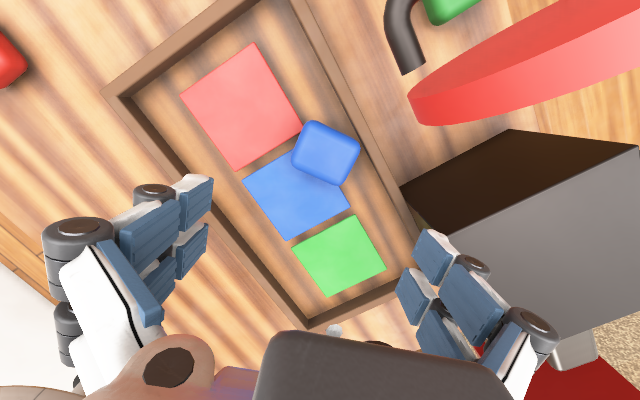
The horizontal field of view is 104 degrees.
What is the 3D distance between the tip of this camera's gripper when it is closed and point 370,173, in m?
0.153

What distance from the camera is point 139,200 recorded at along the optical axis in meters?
0.096

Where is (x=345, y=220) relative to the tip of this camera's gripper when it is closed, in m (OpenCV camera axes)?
(0.034, 0.001, 0.143)

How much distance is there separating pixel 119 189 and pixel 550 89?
381mm

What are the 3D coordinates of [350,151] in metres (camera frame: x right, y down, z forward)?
(0.028, -0.045, 0.233)

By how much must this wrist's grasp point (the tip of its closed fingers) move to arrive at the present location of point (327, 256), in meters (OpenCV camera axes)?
(0.013, 0.047, 0.160)

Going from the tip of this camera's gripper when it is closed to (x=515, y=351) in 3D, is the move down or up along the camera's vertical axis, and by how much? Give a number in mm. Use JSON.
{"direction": "down", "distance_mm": 20}

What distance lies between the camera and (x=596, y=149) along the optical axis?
18.2 cm

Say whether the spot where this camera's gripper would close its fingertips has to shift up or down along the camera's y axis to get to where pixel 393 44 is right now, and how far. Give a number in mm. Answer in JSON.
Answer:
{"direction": "up", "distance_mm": 95}

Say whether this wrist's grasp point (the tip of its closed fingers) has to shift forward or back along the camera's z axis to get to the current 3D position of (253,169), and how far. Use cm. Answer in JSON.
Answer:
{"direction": "forward", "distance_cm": 12.7}

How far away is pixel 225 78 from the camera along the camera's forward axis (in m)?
0.236

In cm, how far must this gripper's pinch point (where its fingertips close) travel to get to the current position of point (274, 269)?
19.5

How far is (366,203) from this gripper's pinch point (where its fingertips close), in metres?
0.156

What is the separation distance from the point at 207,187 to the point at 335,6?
0.720ft

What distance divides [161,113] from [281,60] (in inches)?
5.23

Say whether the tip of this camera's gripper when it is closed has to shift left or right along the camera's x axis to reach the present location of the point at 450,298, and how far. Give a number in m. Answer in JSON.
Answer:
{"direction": "right", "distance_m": 0.062}

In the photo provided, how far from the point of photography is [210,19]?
208 mm

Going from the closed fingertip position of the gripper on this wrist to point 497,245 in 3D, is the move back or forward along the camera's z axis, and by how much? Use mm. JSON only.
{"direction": "forward", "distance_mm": 44}

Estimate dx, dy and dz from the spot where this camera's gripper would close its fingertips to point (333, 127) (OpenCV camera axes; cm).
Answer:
(1.8, -9.9, 11.2)

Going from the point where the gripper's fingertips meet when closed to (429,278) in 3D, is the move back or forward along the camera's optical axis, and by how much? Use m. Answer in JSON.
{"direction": "back", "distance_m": 0.020}
